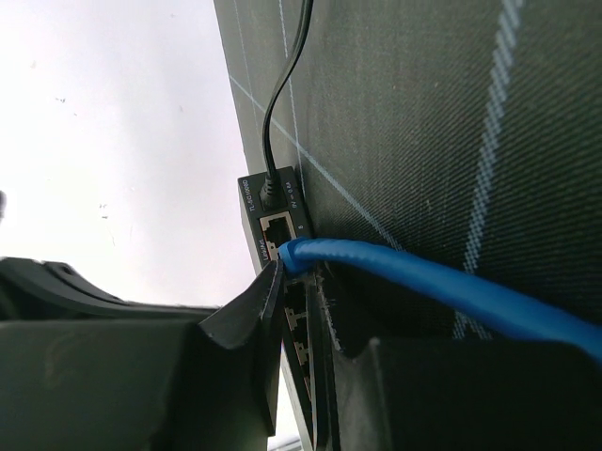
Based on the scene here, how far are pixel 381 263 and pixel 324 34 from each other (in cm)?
6.1

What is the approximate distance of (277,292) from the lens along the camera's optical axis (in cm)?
10.9

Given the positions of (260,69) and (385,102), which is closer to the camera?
(385,102)

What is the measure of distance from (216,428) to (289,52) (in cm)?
12.2

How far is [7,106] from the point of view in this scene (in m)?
0.340

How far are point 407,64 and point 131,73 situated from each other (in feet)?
1.200

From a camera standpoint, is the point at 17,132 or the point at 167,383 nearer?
the point at 167,383

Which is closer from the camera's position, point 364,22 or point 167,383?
point 167,383

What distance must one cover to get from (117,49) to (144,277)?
0.264 meters

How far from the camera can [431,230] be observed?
0.227 feet

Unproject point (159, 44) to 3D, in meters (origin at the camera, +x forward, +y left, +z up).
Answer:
(0.350, 0.137, 0.173)

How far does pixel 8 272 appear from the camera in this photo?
15.2 centimetres

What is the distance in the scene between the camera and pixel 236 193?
0.444 m

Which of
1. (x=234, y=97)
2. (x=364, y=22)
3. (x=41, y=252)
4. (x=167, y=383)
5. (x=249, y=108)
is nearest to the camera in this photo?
(x=167, y=383)

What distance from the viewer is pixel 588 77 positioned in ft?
0.114

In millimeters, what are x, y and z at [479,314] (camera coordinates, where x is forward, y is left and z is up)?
(54, -26, -13)

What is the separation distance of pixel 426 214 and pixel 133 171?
0.394 m

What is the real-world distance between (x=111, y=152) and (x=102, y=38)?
0.108m

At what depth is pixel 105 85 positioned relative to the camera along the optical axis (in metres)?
0.354

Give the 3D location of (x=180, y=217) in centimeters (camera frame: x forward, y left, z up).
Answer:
(44.0, 14.6, 0.9)

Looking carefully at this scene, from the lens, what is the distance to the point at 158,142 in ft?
1.287

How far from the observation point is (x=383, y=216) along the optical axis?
88mm

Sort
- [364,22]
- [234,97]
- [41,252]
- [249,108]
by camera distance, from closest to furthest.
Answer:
1. [364,22]
2. [249,108]
3. [234,97]
4. [41,252]
